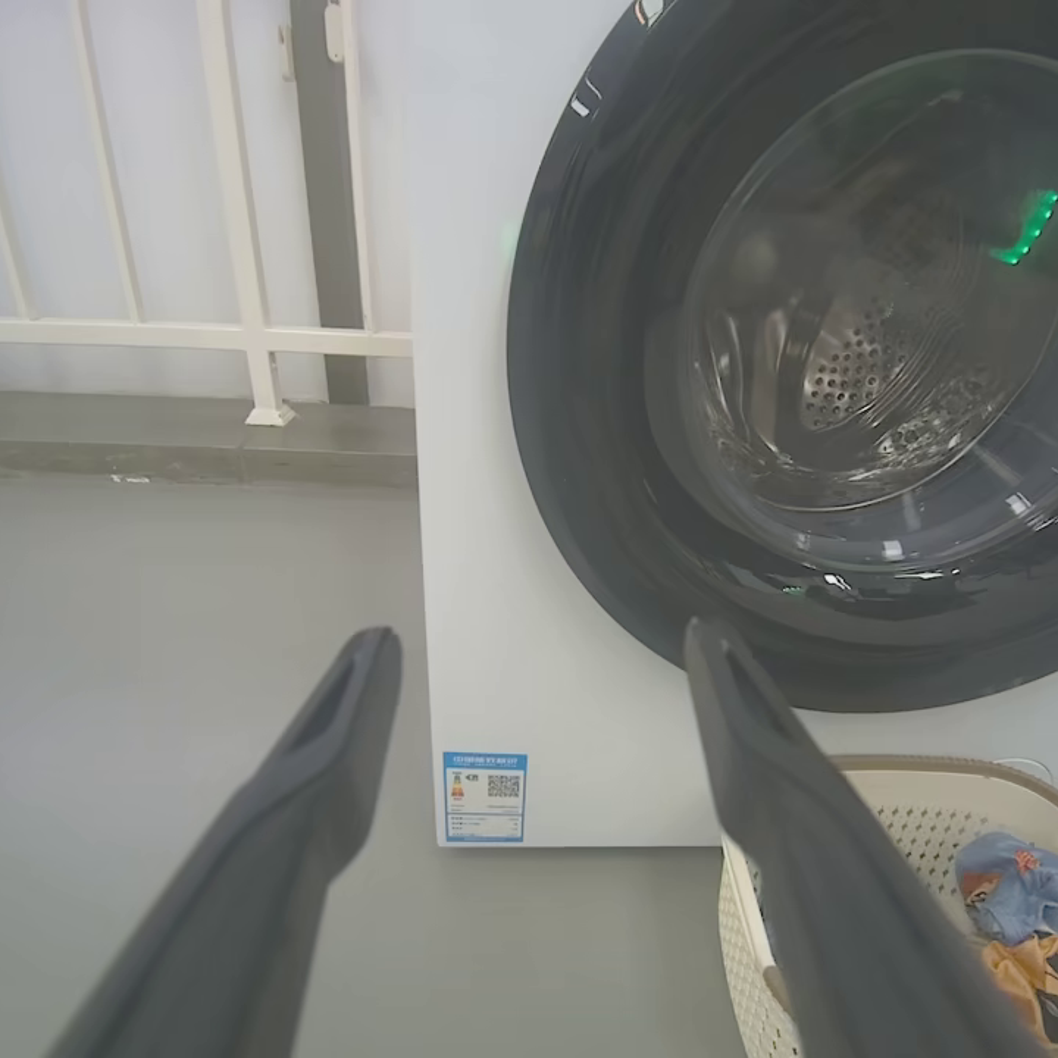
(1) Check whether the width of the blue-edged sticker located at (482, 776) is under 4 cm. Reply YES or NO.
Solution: NO
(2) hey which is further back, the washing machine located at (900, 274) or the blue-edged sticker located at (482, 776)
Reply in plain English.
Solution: From the camera's viewpoint, the farther of the washing machine located at (900, 274) and the blue-edged sticker located at (482, 776) is the blue-edged sticker.
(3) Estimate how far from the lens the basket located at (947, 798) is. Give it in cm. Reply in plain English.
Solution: In camera coordinates, the basket located at (947, 798) has a depth of 60.7 cm.
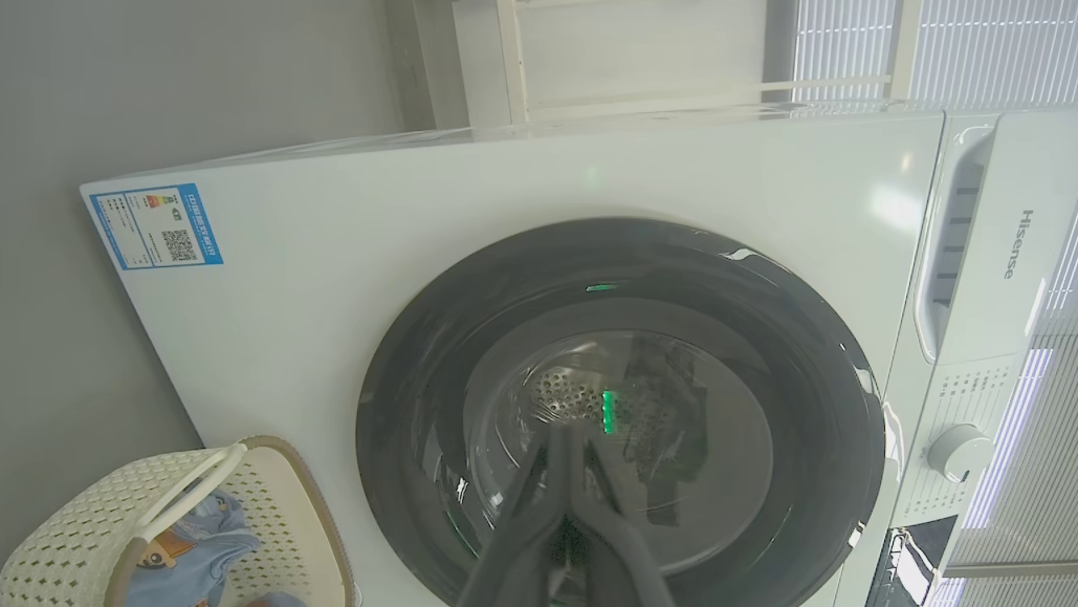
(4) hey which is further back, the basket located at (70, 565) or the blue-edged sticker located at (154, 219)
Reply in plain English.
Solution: From the camera's viewpoint, the farther of the basket located at (70, 565) and the blue-edged sticker located at (154, 219) is the blue-edged sticker.
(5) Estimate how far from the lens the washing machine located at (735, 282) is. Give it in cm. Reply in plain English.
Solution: In camera coordinates, the washing machine located at (735, 282) has a depth of 39.0 cm.
